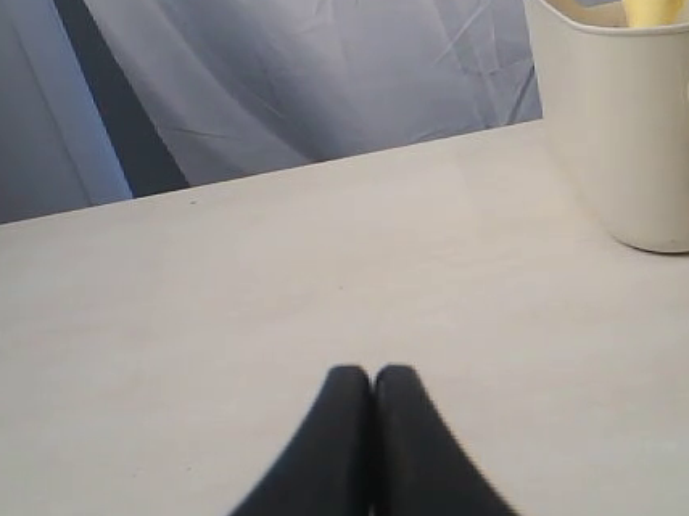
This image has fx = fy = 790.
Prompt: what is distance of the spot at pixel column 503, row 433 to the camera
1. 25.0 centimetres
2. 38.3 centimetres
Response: 2. 38.3 centimetres

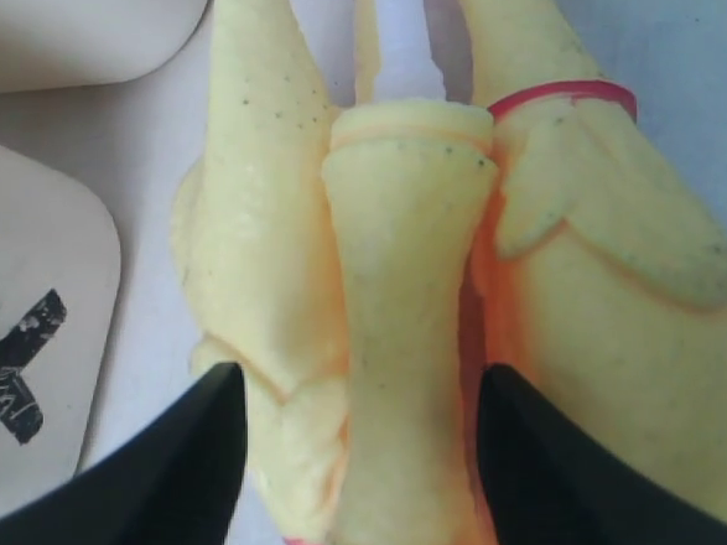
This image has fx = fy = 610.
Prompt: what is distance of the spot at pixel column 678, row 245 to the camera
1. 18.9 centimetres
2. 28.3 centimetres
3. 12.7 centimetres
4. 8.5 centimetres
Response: 3. 12.7 centimetres

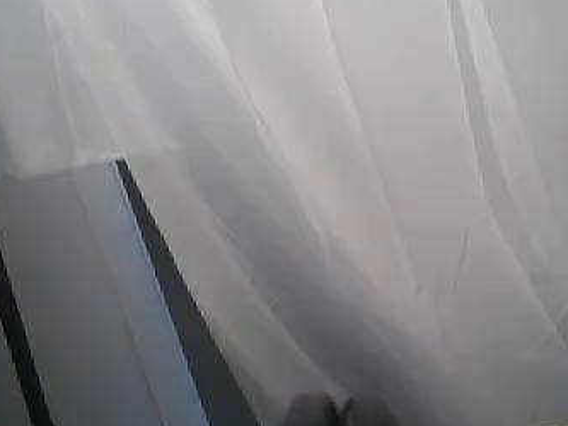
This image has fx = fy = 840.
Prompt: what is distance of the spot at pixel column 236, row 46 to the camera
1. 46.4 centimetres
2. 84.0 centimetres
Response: 2. 84.0 centimetres

